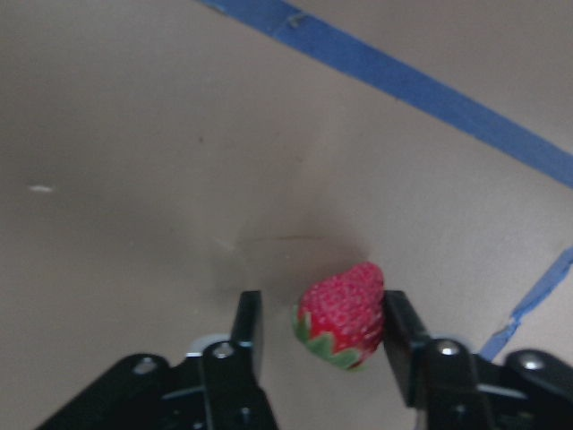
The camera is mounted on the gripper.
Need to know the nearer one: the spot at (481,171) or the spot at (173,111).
the spot at (173,111)

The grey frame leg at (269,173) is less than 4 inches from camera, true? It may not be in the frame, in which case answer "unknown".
unknown

